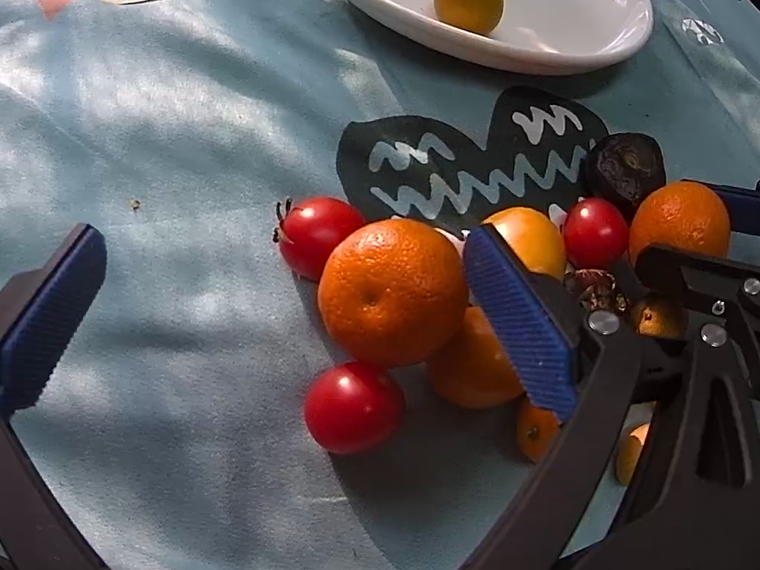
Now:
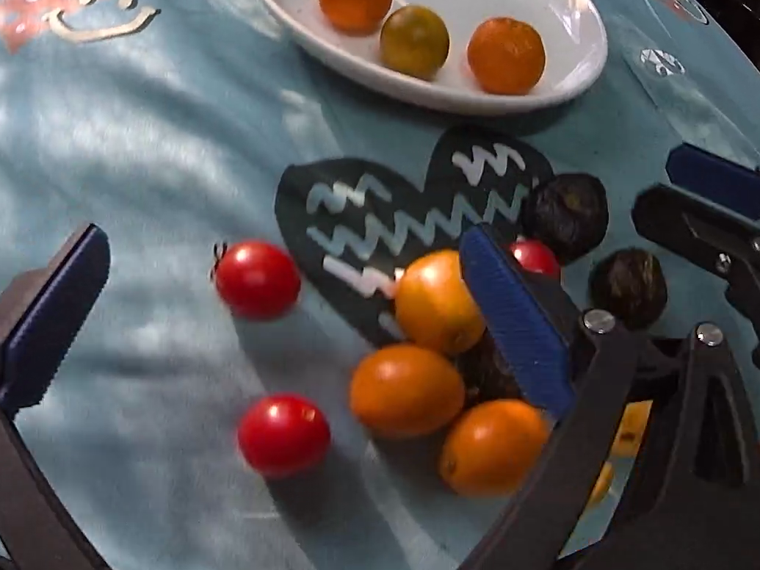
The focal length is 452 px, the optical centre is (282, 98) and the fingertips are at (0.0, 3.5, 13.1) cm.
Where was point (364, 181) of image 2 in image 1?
[426, 139]
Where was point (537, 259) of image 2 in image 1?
[604, 216]
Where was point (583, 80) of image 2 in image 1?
[632, 43]
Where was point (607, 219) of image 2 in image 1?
[665, 178]
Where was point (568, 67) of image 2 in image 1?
[617, 30]
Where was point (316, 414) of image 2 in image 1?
[390, 385]
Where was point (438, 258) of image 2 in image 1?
[509, 214]
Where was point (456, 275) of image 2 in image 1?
[532, 229]
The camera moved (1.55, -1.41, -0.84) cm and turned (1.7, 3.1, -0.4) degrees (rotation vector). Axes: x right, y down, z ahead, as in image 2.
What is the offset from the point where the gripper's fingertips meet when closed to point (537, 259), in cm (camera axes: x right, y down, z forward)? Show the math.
Same point in image 1: (604, 216)
Lens distortion: too large to triangulate
Depth ≈ 15.5 cm
Right of the camera ≈ 10.4 cm
Down from the camera ≈ 6.6 cm
From the fingertips = (right, down, depth) - fingertips = (10.4, 6.6, 15.5) - (0.0, 3.5, 13.1) = (10.4, 3.1, 2.4) cm
Would the fingertips close on that exact spot? no
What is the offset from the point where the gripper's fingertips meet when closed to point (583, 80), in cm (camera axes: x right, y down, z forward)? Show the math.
Same point in image 1: (632, 43)
Lens distortion: too large to triangulate
Depth ≈ 21.3 cm
Right of the camera ≈ 16.9 cm
Down from the camera ≈ -1.0 cm
From the fingertips = (right, down, depth) - fingertips = (16.9, -1.0, 21.3) - (0.0, 3.5, 13.1) = (16.9, -4.5, 8.2) cm
Would the fingertips close on that exact spot? no
